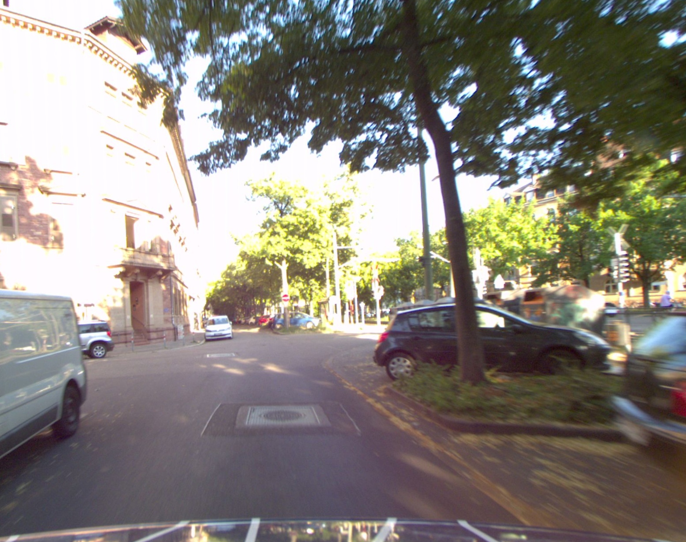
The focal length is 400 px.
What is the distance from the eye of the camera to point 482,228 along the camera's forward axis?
41547mm

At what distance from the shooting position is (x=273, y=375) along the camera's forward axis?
32.9 feet

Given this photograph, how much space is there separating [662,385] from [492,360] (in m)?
4.44

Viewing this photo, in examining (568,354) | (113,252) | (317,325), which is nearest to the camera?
(568,354)

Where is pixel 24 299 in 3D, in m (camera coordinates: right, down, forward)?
(-15.53, 1.21, 16.80)

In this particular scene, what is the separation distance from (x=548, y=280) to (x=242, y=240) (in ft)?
169

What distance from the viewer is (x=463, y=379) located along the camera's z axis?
20.1ft

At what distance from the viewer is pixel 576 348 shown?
7.52 meters

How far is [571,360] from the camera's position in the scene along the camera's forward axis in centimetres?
765

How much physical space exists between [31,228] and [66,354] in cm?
1753

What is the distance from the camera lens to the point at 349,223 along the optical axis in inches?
1440

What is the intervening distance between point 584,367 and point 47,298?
69.3 ft

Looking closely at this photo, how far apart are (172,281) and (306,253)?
10830 mm

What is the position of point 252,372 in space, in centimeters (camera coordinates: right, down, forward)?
(-250, 273, 1033)

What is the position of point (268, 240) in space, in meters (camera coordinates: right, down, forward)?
(-6.12, -2.42, 31.64)

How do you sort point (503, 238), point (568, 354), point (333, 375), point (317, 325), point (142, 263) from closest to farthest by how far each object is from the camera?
1. point (568, 354)
2. point (333, 375)
3. point (142, 263)
4. point (317, 325)
5. point (503, 238)

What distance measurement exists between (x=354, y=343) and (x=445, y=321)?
1039 centimetres

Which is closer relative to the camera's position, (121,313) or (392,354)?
(392,354)

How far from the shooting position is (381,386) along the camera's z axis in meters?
8.62

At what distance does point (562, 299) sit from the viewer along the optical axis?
42.7ft

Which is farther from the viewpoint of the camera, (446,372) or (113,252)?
(113,252)

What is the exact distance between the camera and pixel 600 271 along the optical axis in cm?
6193

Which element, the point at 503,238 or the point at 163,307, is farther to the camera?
the point at 503,238
